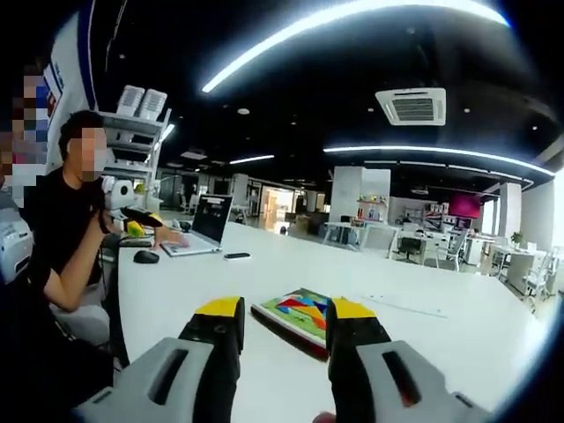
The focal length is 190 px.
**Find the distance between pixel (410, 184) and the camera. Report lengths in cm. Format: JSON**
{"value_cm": 476.7}

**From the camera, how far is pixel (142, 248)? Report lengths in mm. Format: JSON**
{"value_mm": 613}

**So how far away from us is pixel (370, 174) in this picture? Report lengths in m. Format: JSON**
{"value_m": 4.016}

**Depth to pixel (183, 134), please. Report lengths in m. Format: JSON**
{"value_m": 4.115}

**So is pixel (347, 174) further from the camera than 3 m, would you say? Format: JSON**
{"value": true}

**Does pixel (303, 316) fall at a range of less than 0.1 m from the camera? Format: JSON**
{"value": false}

